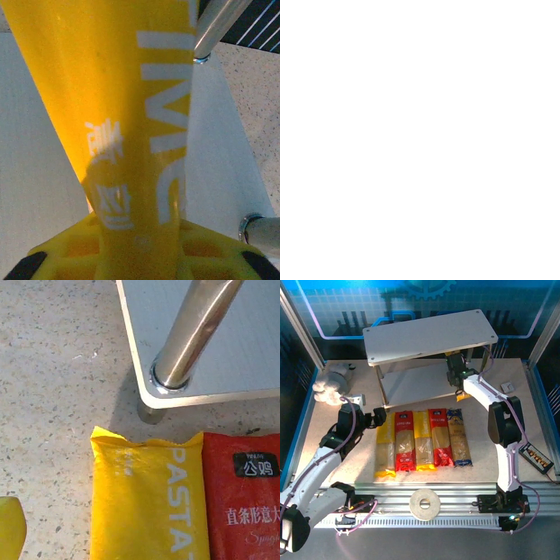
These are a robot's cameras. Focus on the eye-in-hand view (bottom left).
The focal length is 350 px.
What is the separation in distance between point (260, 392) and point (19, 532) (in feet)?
0.703

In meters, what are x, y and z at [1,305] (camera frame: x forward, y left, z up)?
(0.324, 0.124, 0.104)

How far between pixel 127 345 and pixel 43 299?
90 mm

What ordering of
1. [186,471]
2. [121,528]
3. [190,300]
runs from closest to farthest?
[190,300] < [121,528] < [186,471]

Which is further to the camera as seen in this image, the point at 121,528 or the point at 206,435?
the point at 206,435

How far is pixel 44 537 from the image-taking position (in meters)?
0.255

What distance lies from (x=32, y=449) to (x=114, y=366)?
0.100 m

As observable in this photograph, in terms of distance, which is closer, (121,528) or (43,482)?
(121,528)

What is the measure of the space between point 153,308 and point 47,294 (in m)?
0.123

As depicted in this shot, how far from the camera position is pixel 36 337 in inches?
12.50

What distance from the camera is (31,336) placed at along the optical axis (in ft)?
1.041

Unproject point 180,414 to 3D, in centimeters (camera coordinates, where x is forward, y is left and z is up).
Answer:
(31.4, -3.7, 0.5)

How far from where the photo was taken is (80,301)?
343 millimetres

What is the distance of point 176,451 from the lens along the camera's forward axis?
27.1 cm

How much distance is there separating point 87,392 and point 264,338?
0.158 metres

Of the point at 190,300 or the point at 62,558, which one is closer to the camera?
the point at 190,300

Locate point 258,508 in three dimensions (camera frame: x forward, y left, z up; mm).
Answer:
(260, -89, -66)

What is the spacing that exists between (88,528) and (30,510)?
0.042 meters

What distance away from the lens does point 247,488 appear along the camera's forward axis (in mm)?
266

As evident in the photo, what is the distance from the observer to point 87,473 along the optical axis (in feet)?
0.914

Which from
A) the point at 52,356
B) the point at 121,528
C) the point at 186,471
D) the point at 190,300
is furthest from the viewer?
the point at 52,356

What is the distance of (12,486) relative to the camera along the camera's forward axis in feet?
0.870

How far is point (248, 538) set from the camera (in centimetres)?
25.1
